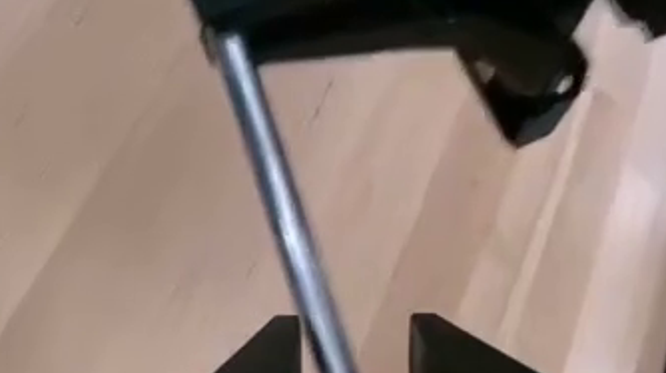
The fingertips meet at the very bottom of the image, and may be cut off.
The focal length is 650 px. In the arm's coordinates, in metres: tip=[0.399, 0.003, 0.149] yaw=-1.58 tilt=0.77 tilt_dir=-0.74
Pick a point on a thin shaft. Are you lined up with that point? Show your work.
Thin shaft: pixel (292, 254)
Spot straight below the gripper: (347, 349)
Offset right in the image ≈ -0.009 m
Offset up in the image ≈ 0.016 m
Image right, in the arm's axes = (cos(yaw), sin(yaw)) = (cos(-1.58), sin(-1.58)) = (-0.009, -1.000)
Image up, in the arm's axes = (-sin(yaw), cos(yaw)) = (1.000, -0.009)
Move = offset right · image right + offset up · image up = -0.009 · (-0.009, -1.000) + 0.016 · (1.000, -0.009) = (0.016, 0.009) m
New position = tip + move = (0.399, 0.003) + (0.016, 0.009) = (0.415, 0.012) m
Distance to move = √(0.016² + 0.009²) = 0.018 m
Lined up (within 0.02 m)? 0.018 < 0.02, so yes
